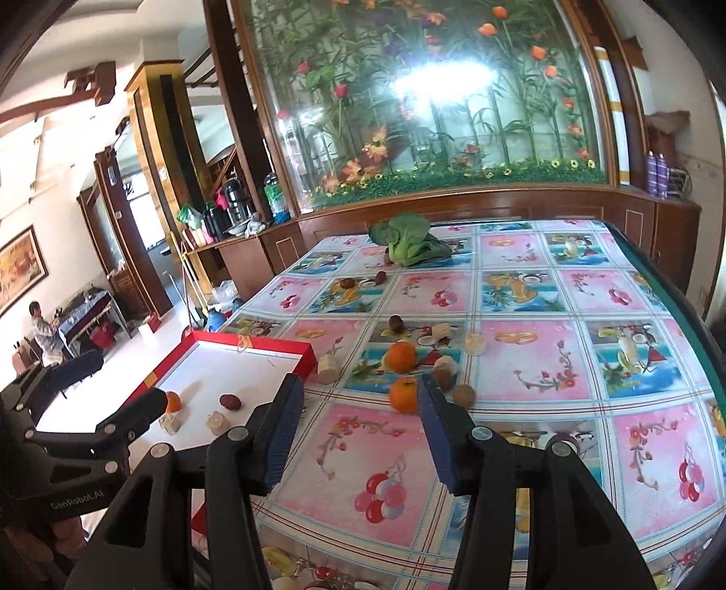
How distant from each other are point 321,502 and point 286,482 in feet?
0.14

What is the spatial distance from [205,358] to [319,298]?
0.766 ft

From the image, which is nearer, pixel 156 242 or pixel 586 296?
pixel 586 296

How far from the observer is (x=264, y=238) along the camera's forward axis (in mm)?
1567

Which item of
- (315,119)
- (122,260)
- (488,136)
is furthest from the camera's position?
(122,260)

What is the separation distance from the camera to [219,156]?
15.928 feet

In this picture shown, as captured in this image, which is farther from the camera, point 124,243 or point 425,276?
point 124,243

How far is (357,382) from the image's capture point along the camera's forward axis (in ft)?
1.02

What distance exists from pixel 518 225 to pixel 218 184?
2.18 meters

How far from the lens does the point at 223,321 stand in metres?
1.74

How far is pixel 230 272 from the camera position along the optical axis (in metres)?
1.80

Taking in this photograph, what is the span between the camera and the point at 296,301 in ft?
1.76

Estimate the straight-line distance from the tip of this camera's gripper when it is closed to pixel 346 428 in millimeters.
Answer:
154

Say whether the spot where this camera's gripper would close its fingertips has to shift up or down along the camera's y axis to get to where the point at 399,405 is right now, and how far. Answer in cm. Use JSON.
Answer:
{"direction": "down", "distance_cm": 5.4}

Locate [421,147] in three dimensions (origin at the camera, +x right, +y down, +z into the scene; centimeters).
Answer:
(30.9, -80.5, 122.3)

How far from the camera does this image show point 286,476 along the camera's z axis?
0.720 ft

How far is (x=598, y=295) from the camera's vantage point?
0.997ft

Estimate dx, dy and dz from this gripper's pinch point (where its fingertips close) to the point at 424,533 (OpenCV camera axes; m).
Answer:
(0.046, 0.127, 0.020)

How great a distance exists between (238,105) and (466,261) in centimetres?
173.3

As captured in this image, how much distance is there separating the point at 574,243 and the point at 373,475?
559mm

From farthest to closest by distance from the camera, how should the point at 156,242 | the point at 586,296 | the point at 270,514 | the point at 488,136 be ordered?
the point at 156,242
the point at 488,136
the point at 586,296
the point at 270,514

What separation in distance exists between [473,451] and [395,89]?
1.52 m

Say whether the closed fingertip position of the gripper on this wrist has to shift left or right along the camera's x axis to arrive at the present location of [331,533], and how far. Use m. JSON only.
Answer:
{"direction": "left", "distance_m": 0.024}

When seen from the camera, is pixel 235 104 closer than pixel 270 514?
No

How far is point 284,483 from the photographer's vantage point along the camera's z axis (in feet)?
0.70

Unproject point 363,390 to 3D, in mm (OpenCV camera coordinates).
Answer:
(4, 91, 299)

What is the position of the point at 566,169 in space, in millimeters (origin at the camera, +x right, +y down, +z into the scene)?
(1018, -675, 974)
